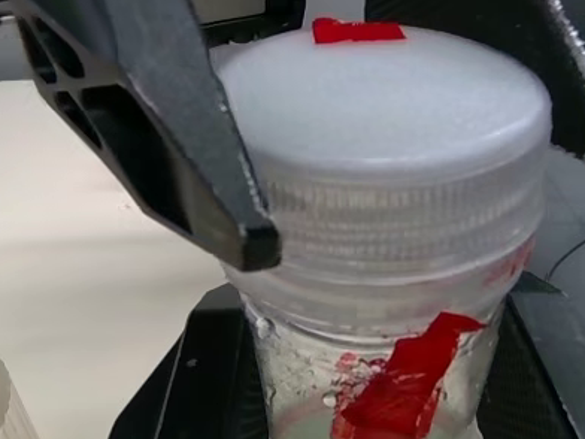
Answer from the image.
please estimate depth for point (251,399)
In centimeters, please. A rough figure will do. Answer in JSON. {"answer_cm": 6}
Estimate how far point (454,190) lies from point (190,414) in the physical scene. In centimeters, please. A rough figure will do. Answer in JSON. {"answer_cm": 3}
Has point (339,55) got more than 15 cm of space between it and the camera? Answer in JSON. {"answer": false}
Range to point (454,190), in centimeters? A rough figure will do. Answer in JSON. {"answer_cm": 5}
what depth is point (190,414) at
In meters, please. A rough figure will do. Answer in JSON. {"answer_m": 0.06}
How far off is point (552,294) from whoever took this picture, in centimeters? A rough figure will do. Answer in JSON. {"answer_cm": 7}
